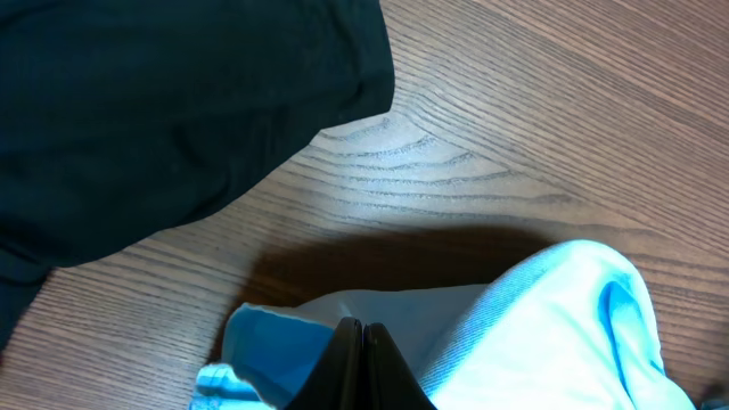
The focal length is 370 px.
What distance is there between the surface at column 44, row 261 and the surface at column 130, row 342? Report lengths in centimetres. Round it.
Roughly 7cm in a straight line.
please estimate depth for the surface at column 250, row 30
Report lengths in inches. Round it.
8in or so.
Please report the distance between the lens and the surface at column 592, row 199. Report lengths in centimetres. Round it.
Its depth is about 27cm.
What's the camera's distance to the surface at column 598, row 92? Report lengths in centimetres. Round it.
Estimated at 26cm.
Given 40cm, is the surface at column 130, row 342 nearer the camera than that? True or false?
True
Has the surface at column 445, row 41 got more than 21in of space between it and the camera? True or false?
False
